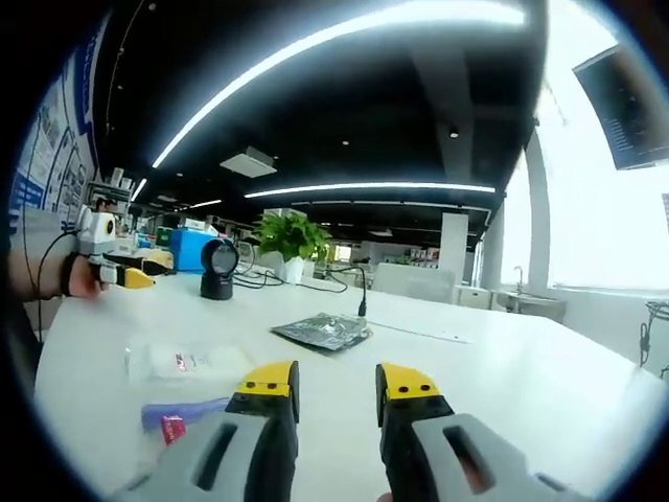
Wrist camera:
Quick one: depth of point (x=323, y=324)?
around 15.2 inches

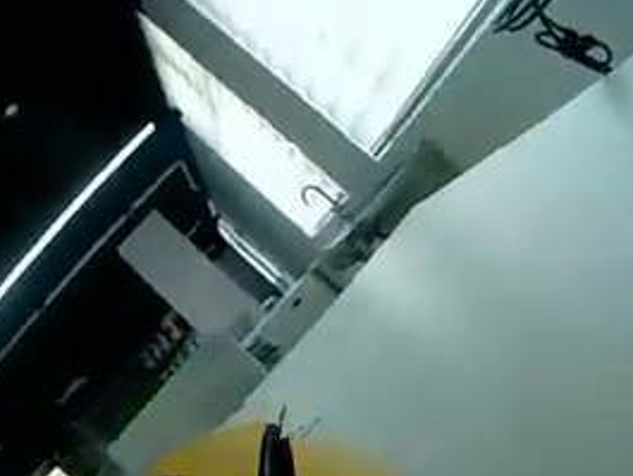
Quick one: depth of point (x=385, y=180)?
around 86.1 inches

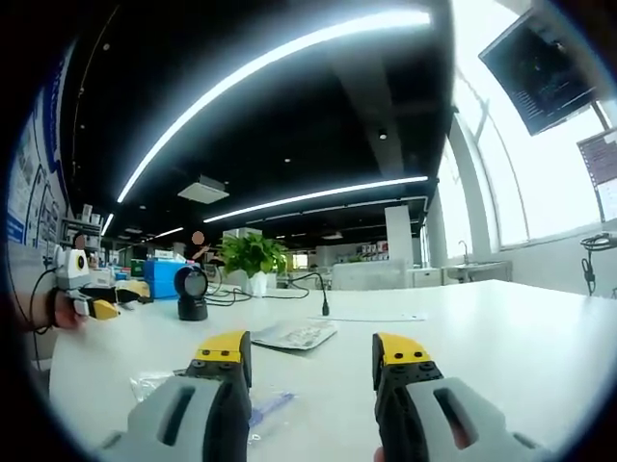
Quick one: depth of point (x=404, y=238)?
around 196.7 inches

